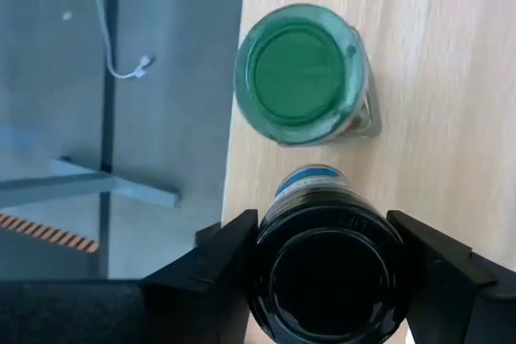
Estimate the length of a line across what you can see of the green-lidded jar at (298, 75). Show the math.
Real span ≈ 4.1 cm
Edge pixels: (234, 85), (369, 65)
Span in the image = √((369 - 234)² + (85 - 65)²) = 136 px
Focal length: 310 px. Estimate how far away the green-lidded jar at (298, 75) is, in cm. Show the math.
Depth = focal length · real span / span in the image = 310 · 4.1 / 136 = 9.3 cm
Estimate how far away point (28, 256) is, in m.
1.640
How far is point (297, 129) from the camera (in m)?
0.094
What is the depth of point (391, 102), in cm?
18.9
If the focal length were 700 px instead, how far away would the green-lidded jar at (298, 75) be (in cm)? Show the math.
Depth = focal length · real span / span in the image = 700 · 4.1 / 136 = 21.1 cm
